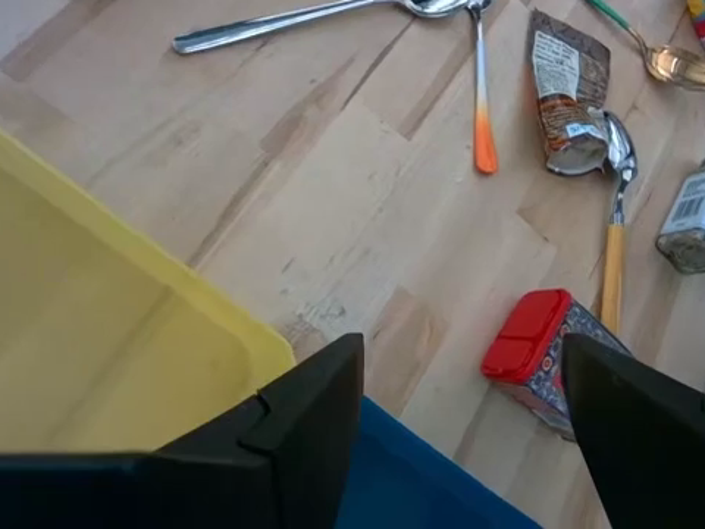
<question>Where does the yellow tray located at 69,310 sit laterally compared with the fingertips? Answer in a sentence.</question>
<answer>Laterally, the yellow tray located at 69,310 lies away from the gripper tips by 17.5 cm left.</answer>
<question>Along the line the hand is pointing, how far ahead of the fingertips does the yellow tray located at 69,310 lie? Answer in a sentence.</question>
<answer>In the pointing direction, the distance still to close between the jaws and the yellow tray located at 69,310 is 10.1 cm.</answer>
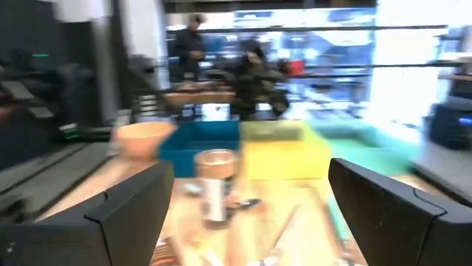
<question>Where does the jar located at 214,183 sit laterally compared with the fingertips? Answer in a sentence.</question>
<answer>Laterally, the jar located at 214,183 lies away from the gripper tips by 4.0 cm left.</answer>
<question>Along the line the hand is pointing, how far ahead of the fingertips does the jar located at 214,183 lie? Answer in a sentence.</question>
<answer>In the pointing direction, the distance still to close between the jaws and the jar located at 214,183 is 20.0 cm.</answer>
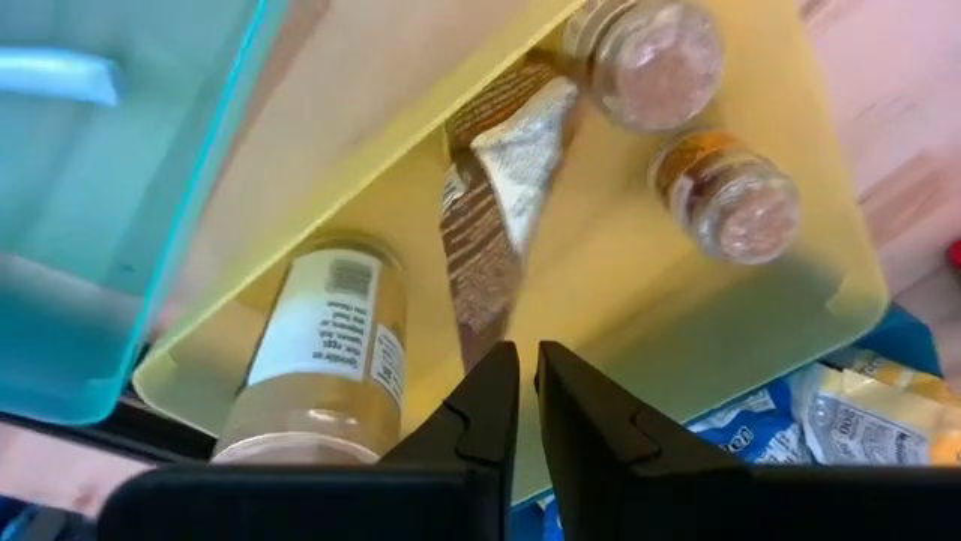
<question>Where does the yellow bin located at 781,338 sit laterally compared with the fingertips? Answer in a sentence.</question>
<answer>Laterally, the yellow bin located at 781,338 lies away from the gripper tips by 12.6 cm right.</answer>
<question>Along the line the hand is pointing, how far ahead of the fingertips does the brown-and-white food packet lie? Answer in a sentence.</question>
<answer>In the pointing direction, the distance still to close between the jaws and the brown-and-white food packet is 3.7 cm.</answer>
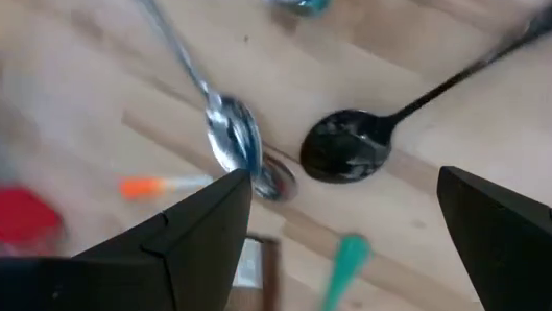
<question>Along the line the hand is pointing, how far ahead of the fingertips does the black spoon located at 346,143 lie? Answer in a sentence.</question>
<answer>In the pointing direction, the distance still to close between the jaws and the black spoon located at 346,143 is 9.6 cm.</answer>
